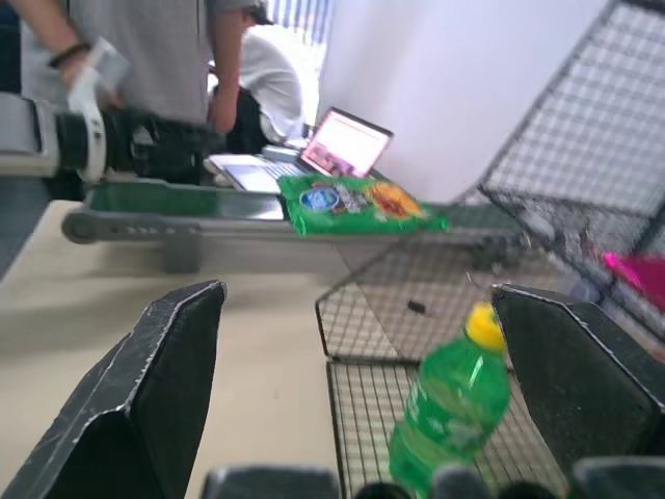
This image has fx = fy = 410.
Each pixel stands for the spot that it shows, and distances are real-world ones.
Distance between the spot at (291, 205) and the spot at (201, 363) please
approx. 412 mm
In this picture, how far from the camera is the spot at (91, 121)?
approx. 342 mm
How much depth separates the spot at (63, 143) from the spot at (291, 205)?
approx. 159 mm
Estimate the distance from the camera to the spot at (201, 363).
approx. 81 mm
